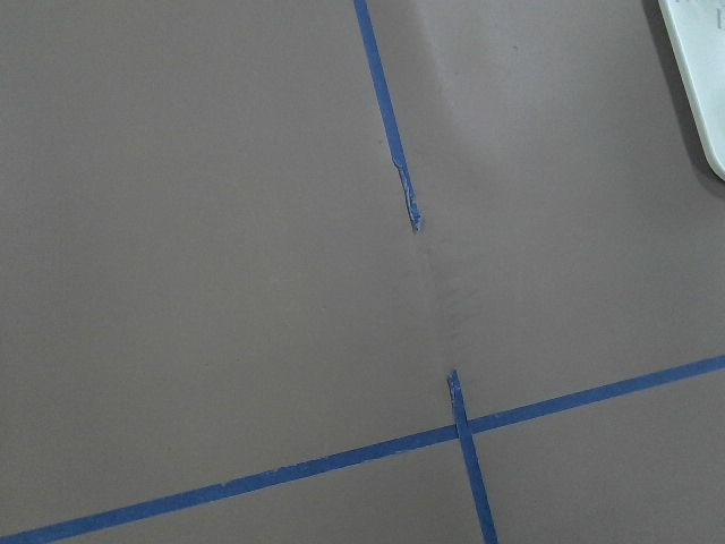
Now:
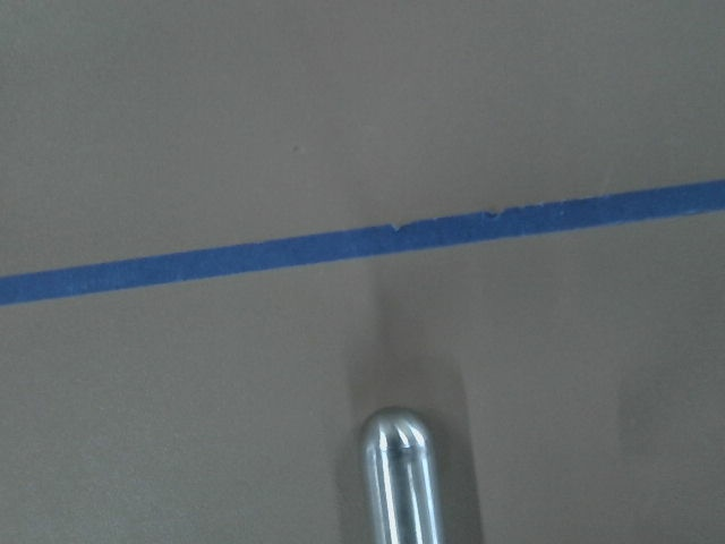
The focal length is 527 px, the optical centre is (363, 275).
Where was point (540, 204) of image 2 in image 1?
[296, 463]
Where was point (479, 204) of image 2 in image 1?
[266, 466]
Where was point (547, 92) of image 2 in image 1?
[295, 407]
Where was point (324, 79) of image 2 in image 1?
[184, 411]
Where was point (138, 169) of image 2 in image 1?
[82, 466]
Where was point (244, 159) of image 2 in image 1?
[142, 455]
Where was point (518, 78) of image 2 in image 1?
[280, 402]
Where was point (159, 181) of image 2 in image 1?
[94, 472]
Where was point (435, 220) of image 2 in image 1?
[244, 477]
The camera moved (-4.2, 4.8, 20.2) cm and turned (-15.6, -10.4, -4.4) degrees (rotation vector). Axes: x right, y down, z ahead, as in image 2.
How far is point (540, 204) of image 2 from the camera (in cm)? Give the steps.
Match in image 1: (296, 463)
Lens distortion: small
Corrected for the turn = (296, 463) rotated by (15.6, 10.4, 4.4) degrees = (386, 309)
Shift in x = 386 - 540 = -154 px
Pixels from centre = 386 - 363 = 23 px
Depth = (focal length * move right - pixels from centre * move ahead) / shift = (527 * (-4.2) - 23 * 20.2) / (-154) = (-2213.4 - 464.6) / (-154) = -2678 / (-154) = 17.4 cm
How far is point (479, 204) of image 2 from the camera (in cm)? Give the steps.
Match in image 1: (266, 466)
Lens distortion: small
Corrected for the turn = (266, 466) rotated by (15.6, 10.4, 4.4) degrees = (358, 309)
Shift in x = 358 - 479 = -121 px
Pixels from centre = 358 - 363 = -5 px
Depth = (focal length * move right - pixels from centre * move ahead) / shift = (527 * (-4.2) - (-5) * 20.2) / (-121) = (-2213.4 - (-101)) / (-121) = -2112.4 / (-121) = 17.5 cm
